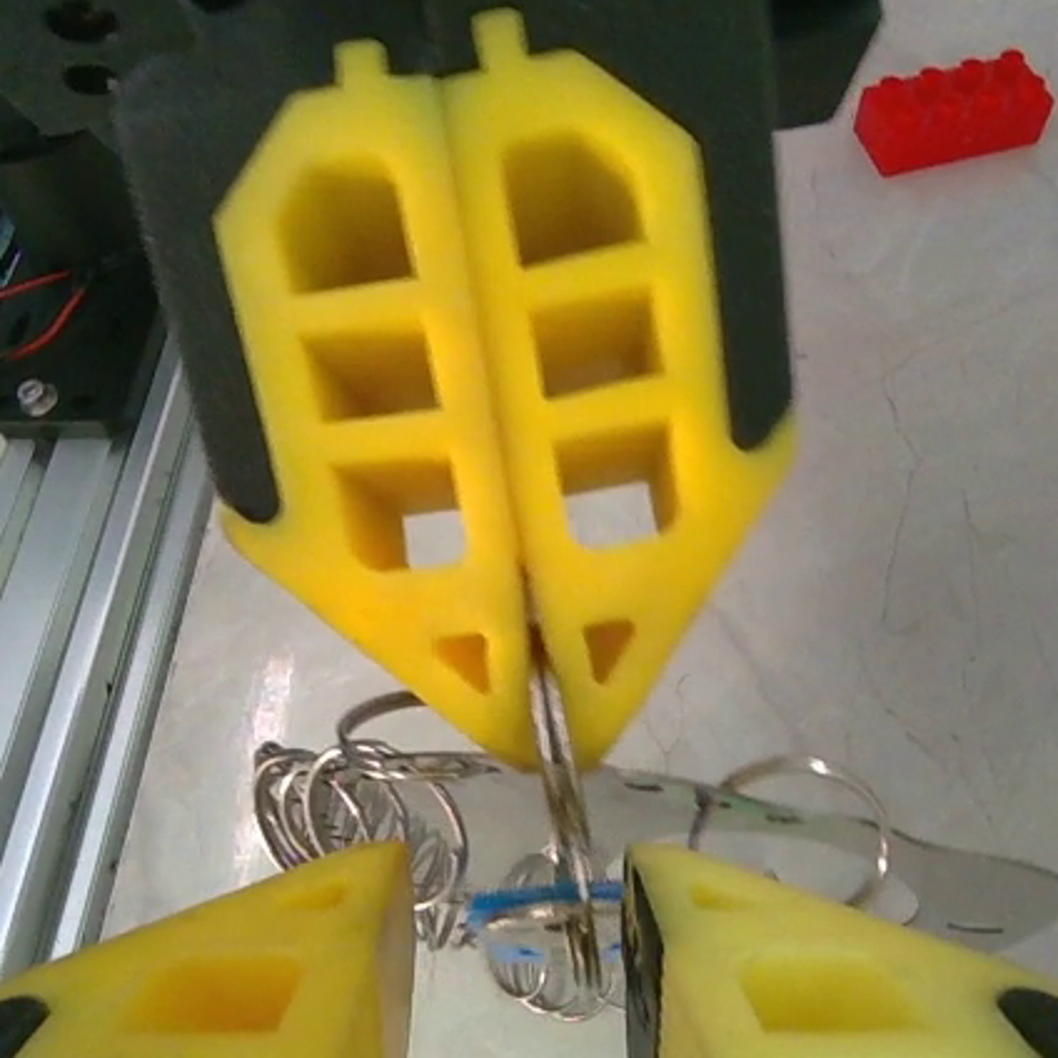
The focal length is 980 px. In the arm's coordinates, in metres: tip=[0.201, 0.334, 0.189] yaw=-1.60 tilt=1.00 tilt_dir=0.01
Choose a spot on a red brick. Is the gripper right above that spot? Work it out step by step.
Red brick: at (951, 116)
Spot straight below the gripper: (554, 1031)
Gap right in the picture: about 0.158 m
Gap up in the picture: about 0.303 m
Picture right, in the arm's axes = (cos(yaw), sin(yaw)) = (cos(-1.60), sin(-1.60)) = (-0.029, -1.000)
Picture up, in the arm's axes = (-sin(yaw), cos(yaw)) = (1.000, -0.029)
Move = gap right * picture right + gap up * picture up = 0.158 * (-0.029, -1.000) + 0.303 * (1.000, -0.029) = (0.298, -0.167) m
Target = tip + move = (0.201, 0.334) + (0.298, -0.167) = (0.499, 0.167) m
Length of the move = sqrt(0.298^2 + (-0.167)^2) = 0.342 m
Lined up (within 0.02 m)? 0.342 >= 0.02, so no
